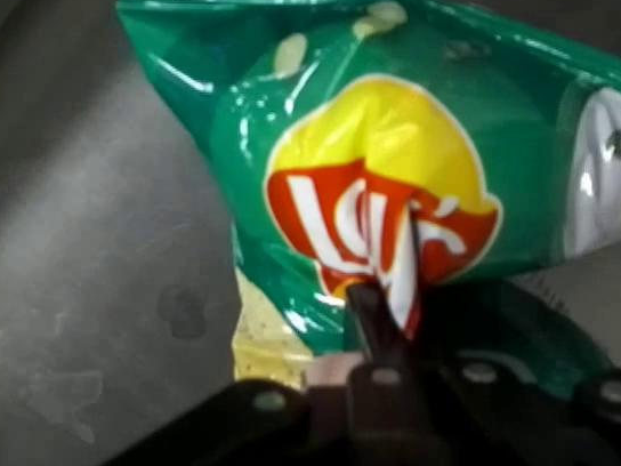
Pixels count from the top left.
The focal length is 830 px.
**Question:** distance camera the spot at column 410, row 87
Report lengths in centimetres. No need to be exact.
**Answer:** 14

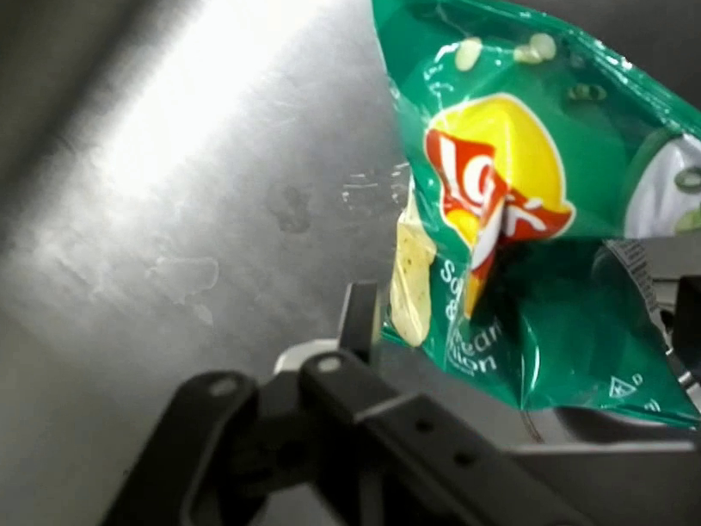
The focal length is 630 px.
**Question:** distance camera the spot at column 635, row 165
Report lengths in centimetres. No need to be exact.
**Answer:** 14

